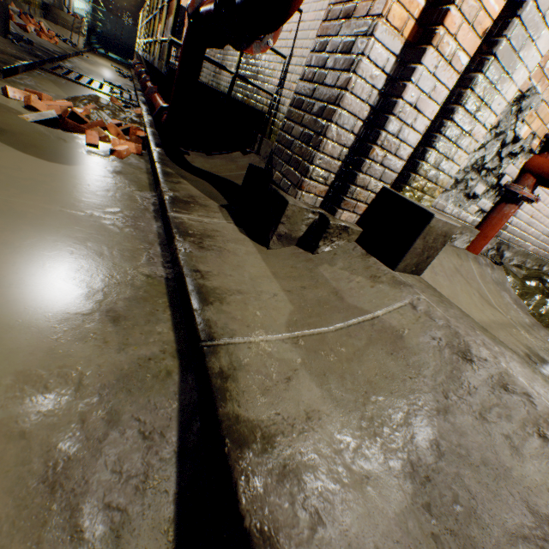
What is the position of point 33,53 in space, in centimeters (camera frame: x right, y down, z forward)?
(-466, -426, 529)

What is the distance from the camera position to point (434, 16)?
1562 mm

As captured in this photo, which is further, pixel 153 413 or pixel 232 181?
pixel 232 181

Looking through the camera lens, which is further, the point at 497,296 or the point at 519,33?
the point at 497,296

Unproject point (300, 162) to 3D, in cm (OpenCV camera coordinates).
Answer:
(19, -82, 201)

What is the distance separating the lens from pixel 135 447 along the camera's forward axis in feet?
3.05

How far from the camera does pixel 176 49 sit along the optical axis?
37.4ft

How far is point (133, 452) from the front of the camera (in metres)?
0.92

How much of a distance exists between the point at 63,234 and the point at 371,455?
1877 mm

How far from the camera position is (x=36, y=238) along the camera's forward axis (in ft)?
4.75

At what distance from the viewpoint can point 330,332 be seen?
1491 mm

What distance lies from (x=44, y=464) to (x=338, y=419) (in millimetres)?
968

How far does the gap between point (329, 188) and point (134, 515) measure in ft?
6.72

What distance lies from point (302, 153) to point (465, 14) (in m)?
1.14

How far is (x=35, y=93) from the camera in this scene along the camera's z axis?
3.42m

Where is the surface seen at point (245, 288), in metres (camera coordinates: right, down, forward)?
(-0.17, 0.08, 1.61)

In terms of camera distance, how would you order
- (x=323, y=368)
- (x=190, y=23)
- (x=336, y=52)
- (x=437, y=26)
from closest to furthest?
(x=323, y=368), (x=437, y=26), (x=336, y=52), (x=190, y=23)

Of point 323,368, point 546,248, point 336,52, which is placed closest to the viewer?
point 323,368

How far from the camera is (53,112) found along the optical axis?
9.30 ft

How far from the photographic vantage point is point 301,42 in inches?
136

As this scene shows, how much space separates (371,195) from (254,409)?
1731 millimetres

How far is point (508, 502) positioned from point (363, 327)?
2.71ft

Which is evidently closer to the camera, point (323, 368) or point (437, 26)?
point (323, 368)
